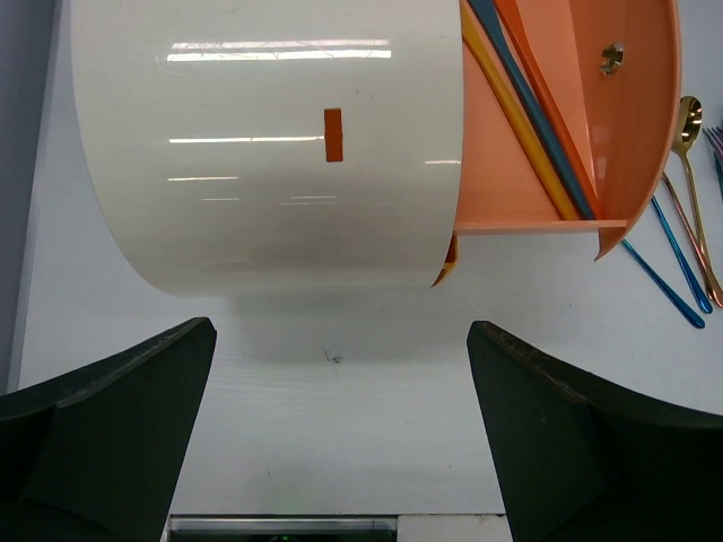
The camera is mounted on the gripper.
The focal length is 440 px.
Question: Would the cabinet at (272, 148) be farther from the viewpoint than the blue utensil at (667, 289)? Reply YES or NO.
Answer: NO

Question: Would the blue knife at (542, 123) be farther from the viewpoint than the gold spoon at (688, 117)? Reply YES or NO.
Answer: NO

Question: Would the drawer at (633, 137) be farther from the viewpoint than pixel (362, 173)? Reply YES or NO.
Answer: YES

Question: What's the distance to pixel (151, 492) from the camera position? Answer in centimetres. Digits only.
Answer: 10.5

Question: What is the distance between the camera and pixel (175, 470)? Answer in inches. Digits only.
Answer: 4.7

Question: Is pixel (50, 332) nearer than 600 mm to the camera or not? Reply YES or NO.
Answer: YES

